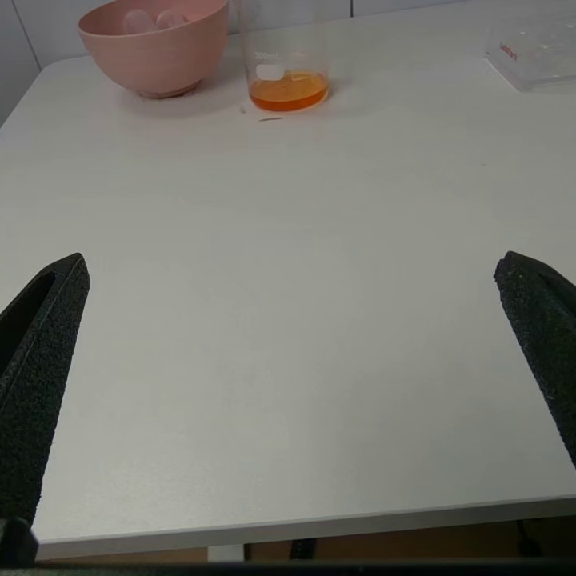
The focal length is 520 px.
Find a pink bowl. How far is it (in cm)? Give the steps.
Pixel: (155, 62)
Edges: (87, 49), (224, 49)
Span in pixels = 224 - 87 = 137 px
Actual span ≈ 12.7 cm
Depth = focal length * actual span / span in pixels = 520 * 12.7 / 137 = 48.2 cm
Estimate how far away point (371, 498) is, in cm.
21.4
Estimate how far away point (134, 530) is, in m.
0.218
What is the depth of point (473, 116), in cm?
41.0
